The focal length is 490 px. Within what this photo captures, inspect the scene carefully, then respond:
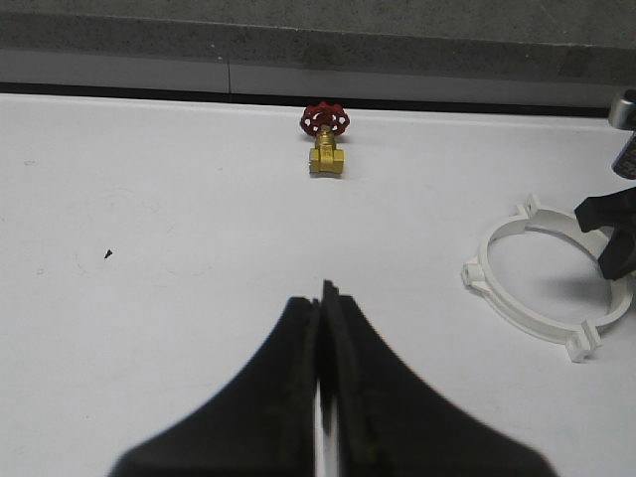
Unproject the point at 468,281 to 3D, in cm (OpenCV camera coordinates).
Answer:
(12.5, 5.5, 40.8)

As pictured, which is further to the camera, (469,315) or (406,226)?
(406,226)

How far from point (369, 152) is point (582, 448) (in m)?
0.325

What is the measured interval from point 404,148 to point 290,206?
0.156 meters

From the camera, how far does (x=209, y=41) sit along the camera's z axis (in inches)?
20.24

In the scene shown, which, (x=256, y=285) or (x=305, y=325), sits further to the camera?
(x=256, y=285)

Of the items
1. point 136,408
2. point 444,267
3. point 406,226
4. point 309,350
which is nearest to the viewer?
point 309,350

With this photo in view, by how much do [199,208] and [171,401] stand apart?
0.182 m

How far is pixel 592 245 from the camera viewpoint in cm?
44.6

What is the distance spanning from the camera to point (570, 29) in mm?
545

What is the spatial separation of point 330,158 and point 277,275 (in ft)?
0.457

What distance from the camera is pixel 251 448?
0.060 m

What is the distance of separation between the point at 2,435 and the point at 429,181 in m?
0.409

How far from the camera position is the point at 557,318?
1.304 feet

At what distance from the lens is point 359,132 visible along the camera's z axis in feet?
1.812

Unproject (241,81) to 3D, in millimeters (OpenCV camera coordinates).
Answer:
(-88, -154, 559)

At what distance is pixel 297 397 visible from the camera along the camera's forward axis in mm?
76

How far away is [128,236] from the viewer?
42.4cm

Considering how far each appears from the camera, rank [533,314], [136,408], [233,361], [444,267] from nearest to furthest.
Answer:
1. [136,408]
2. [233,361]
3. [533,314]
4. [444,267]

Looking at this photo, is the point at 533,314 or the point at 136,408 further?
the point at 533,314

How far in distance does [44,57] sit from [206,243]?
0.968ft

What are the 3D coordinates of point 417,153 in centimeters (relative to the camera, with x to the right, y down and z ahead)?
(10.8, -6.9, 53.3)

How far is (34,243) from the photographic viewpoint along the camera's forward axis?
1.348 ft
